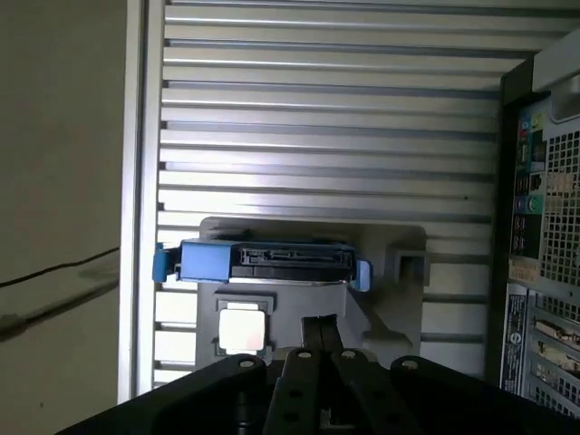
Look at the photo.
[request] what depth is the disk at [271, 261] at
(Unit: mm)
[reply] 194mm
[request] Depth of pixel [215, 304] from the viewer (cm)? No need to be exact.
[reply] 33cm
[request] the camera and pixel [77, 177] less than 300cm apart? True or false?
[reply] true
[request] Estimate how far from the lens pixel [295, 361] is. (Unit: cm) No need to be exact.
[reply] 11cm
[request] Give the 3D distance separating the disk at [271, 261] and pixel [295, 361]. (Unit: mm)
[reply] 88mm
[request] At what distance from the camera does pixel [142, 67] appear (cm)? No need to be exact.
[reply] 35cm
